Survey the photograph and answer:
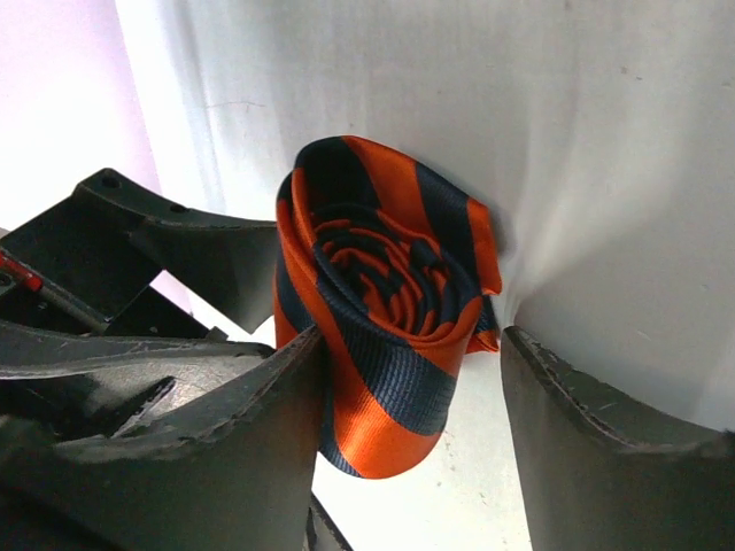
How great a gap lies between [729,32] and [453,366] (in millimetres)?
95

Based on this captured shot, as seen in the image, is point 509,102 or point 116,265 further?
point 116,265

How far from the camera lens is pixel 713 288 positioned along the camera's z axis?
0.299ft

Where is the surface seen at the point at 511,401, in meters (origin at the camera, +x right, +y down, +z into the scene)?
(0.039, 0.034, 0.131)

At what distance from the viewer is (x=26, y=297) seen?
20.6 centimetres

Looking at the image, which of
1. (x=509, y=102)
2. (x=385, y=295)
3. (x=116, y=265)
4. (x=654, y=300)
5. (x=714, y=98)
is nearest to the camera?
(x=714, y=98)

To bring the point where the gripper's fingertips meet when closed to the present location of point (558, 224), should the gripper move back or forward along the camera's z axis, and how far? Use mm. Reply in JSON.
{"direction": "back", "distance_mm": 28}

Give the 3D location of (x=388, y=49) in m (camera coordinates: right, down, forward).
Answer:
(0.007, -0.074, 0.161)

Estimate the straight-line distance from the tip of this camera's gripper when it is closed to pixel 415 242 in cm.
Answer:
2.9

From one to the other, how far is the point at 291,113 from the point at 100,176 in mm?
90

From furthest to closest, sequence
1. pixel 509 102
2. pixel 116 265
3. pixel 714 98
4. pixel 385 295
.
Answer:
pixel 116 265, pixel 385 295, pixel 509 102, pixel 714 98

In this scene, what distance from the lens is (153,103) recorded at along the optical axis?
0.53 m

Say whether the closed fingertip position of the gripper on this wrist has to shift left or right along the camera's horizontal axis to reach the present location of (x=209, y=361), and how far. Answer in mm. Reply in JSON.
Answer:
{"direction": "left", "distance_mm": 60}

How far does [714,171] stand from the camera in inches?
3.37

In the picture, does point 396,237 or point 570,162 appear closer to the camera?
point 570,162

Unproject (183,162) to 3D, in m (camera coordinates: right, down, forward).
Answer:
(-0.170, -0.106, 0.480)

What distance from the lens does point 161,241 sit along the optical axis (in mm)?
230

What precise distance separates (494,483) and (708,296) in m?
0.12

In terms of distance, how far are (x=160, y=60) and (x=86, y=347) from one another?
1.206 ft

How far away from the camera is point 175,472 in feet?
0.19

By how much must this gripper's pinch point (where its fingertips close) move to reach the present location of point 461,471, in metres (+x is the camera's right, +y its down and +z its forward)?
(0.024, 0.062, 0.049)

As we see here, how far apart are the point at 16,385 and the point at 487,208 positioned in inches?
6.29

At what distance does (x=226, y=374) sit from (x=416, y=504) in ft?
0.47

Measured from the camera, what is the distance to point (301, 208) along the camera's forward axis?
0.482 feet

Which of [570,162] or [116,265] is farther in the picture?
[116,265]

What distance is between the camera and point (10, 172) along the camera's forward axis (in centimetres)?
58.4

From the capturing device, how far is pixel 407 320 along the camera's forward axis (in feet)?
0.47
